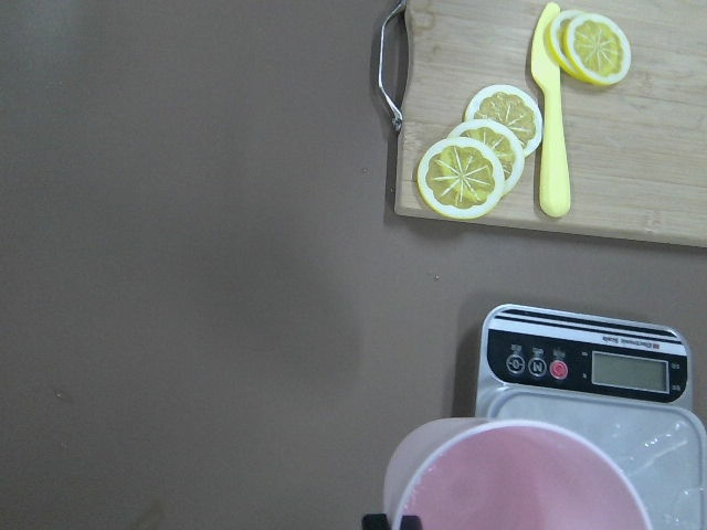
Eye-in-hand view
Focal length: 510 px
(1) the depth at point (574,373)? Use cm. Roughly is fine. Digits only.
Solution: 33
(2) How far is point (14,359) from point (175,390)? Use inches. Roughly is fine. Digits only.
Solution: 4
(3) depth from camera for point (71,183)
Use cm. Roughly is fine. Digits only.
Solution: 34
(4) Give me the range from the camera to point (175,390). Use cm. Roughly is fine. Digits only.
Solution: 32
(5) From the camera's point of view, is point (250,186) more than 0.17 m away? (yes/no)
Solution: Yes
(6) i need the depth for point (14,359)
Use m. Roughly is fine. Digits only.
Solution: 0.31
